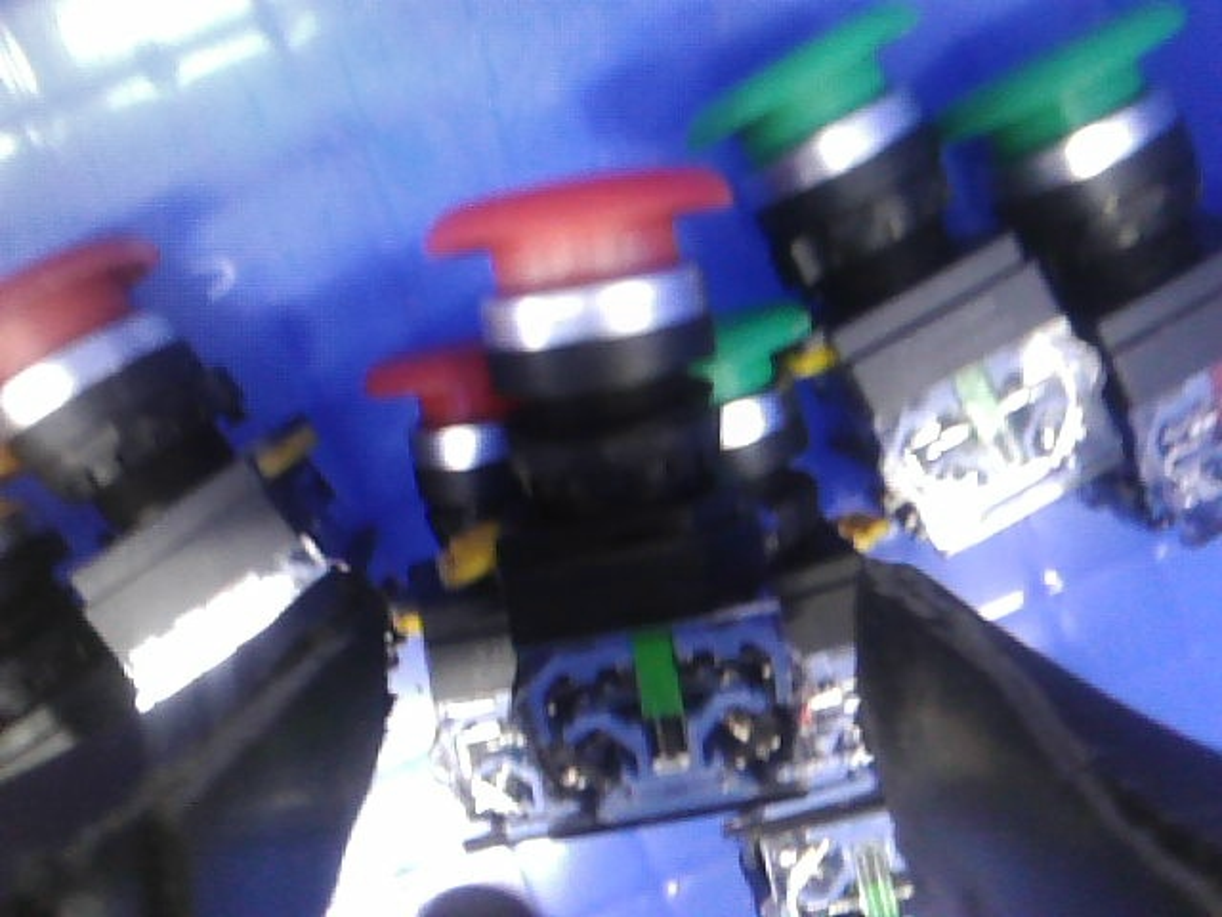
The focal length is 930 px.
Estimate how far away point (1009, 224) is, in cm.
15.2
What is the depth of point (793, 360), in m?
0.15
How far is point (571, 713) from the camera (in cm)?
11.4
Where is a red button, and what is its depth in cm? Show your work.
Pixel: (604, 228)
Opposite edges: (573, 182), (589, 280)
Size in the image = sqrt((589 - 573)**2 + (280 - 182)**2) = 99 px
True size ~ 1.1 cm
Depth = focal length * true size / size in the image = 930 * 1.1 / 99 = 10.3 cm
